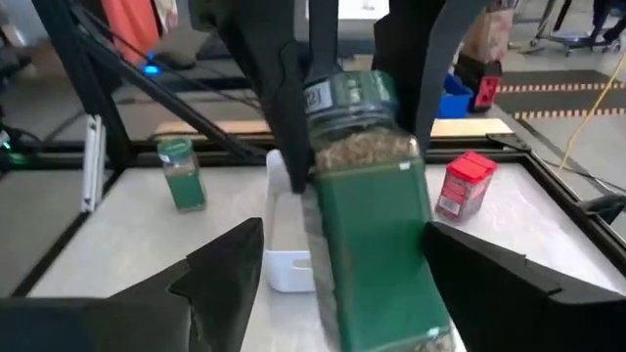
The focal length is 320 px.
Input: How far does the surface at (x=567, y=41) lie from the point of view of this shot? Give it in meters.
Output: Depth: 3.518 m.
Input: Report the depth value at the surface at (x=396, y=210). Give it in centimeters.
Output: It's roughly 10.2 cm from the lens.
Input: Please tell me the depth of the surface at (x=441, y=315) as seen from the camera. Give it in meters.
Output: 0.099 m, roughly.
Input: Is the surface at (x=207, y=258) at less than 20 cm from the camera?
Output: Yes.
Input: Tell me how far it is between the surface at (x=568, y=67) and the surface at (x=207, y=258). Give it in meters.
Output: Just about 4.277 m.
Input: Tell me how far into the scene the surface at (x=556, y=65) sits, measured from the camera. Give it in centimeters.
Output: I'd say 333.1 cm.
